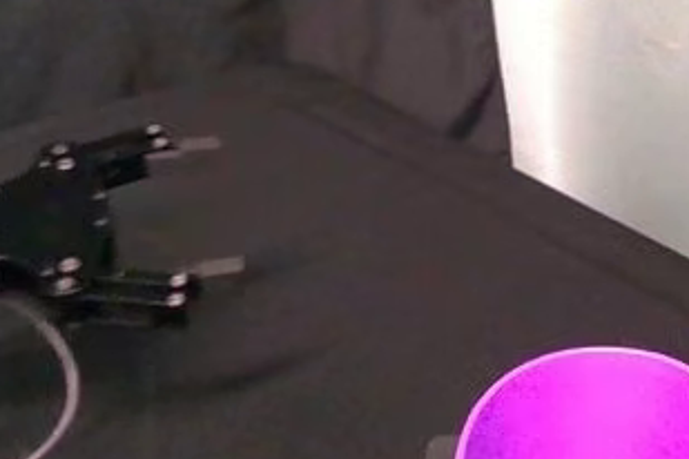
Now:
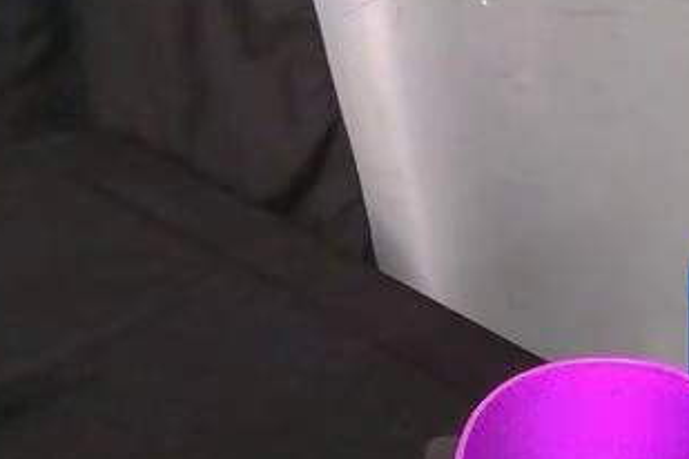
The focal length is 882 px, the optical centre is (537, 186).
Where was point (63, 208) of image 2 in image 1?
[278, 124]
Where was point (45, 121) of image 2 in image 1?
[250, 54]
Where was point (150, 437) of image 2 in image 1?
[385, 299]
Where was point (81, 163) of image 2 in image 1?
[286, 90]
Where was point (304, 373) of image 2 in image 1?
[506, 264]
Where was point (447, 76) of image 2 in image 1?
[597, 43]
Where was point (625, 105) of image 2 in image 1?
out of view
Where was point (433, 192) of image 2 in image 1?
[570, 152]
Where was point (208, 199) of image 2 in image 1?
[402, 126]
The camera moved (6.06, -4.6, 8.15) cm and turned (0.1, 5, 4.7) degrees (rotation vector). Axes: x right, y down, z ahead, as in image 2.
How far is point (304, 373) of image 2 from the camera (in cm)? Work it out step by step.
In image 1: (506, 264)
Lens distortion: small
Corrected for the turn = (506, 264) rotated by (-0.1, -5, -4.7) degrees = (435, 272)
Shift in x = 435 − 304 = 131 px
Pixels from centre = 435 − 537 = -102 px
Depth = (focal length × move right − pixels from centre × move ahead) ÷ shift = (882 × 6.06 − (-102) × 8.15) ÷ 131 = (5344.92 − (-831.3)) ÷ 131 = 6176.22 ÷ 131 = 47.1 cm
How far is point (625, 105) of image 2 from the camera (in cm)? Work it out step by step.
In image 1: out of view, so can't triangulate
Estimated depth ≈ 73.2 cm
